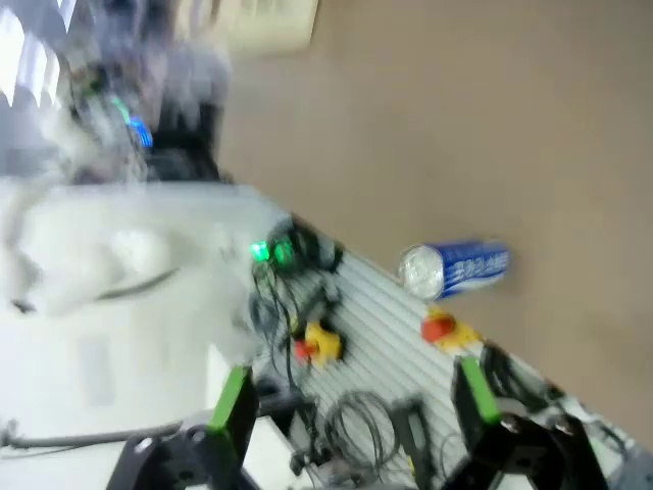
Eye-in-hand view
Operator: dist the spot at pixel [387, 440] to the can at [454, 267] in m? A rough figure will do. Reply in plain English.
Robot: The real-world distance between the spot at pixel [387, 440] and the can at [454, 267] is approximately 0.52m.
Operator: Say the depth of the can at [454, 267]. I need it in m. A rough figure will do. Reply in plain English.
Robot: From the lens, the can at [454, 267] is about 0.29m away.
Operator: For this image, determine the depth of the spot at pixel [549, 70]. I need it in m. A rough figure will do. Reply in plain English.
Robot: The spot at pixel [549, 70] is at a depth of 0.29m.
